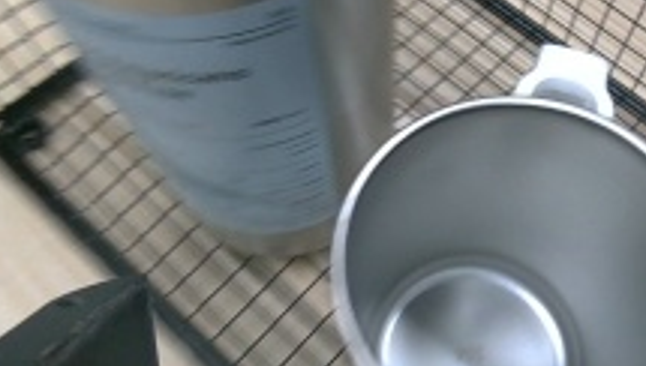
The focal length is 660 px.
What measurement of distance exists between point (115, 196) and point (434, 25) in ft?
0.525

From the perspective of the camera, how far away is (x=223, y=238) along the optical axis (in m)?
0.247

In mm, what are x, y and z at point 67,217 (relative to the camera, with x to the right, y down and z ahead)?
(-98, 14, 271)

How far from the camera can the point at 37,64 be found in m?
0.316

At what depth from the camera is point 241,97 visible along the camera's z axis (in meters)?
0.156

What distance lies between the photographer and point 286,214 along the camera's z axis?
0.212 metres

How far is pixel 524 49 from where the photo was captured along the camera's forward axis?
30.0 cm

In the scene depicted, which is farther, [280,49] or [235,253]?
[235,253]

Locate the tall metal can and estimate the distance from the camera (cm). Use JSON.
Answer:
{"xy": [217, 58], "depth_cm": 14.3}

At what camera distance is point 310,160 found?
0.619ft

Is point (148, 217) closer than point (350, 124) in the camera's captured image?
No

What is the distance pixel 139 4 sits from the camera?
0.425 ft

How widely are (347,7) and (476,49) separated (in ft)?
0.555

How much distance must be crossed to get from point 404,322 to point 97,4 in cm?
14.8

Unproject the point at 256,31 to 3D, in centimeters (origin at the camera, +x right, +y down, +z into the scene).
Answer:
(-1.3, -3.0, 13.8)

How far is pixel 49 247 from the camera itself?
0.274 metres

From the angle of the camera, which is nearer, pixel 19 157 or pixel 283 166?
pixel 283 166

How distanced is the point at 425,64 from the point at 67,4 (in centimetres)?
19.0
